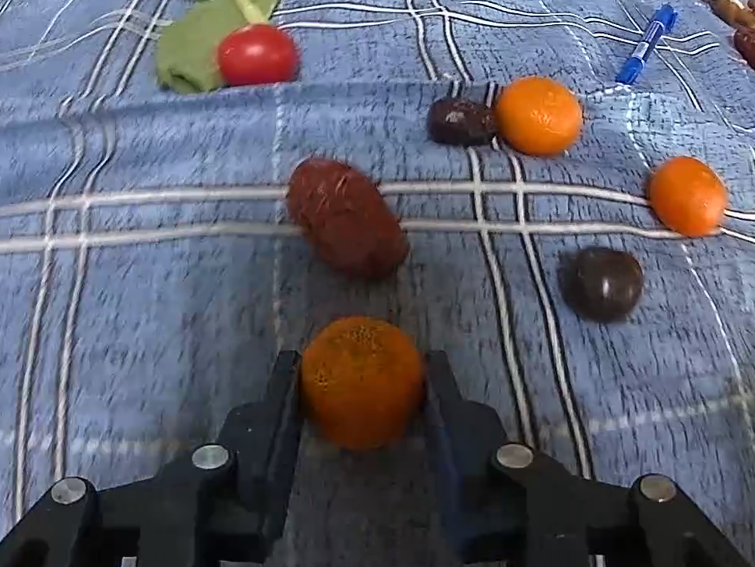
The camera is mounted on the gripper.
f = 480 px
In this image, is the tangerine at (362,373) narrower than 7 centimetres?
yep
